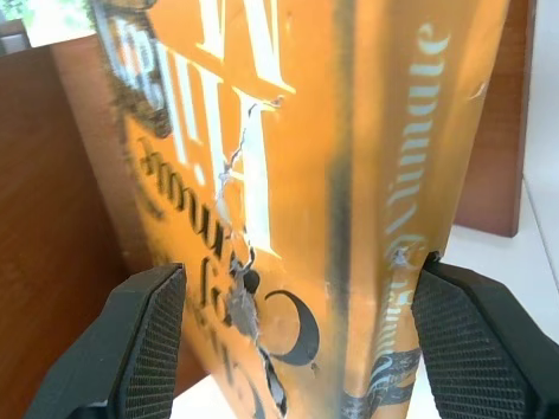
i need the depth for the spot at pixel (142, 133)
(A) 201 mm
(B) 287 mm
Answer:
(A)
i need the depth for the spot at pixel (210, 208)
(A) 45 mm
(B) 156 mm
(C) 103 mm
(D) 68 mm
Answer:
(B)
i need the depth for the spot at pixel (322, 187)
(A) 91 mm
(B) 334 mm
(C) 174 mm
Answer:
(A)
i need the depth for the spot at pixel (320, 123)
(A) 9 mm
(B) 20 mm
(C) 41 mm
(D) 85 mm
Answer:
(D)
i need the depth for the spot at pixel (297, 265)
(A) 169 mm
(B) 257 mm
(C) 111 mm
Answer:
(C)
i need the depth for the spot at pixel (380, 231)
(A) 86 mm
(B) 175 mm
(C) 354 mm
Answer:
(A)
